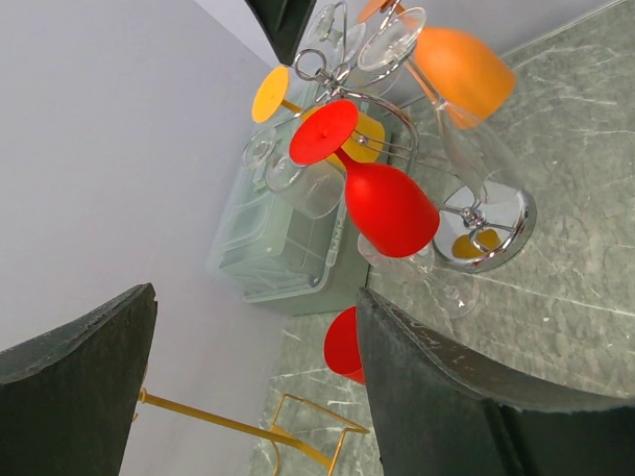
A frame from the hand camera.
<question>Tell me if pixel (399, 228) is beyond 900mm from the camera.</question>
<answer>no</answer>
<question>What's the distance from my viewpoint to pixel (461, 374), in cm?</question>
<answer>8.0</answer>
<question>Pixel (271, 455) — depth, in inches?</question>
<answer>29.3</answer>
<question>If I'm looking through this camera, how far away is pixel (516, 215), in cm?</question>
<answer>63.8</answer>
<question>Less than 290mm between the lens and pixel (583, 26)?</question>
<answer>no</answer>
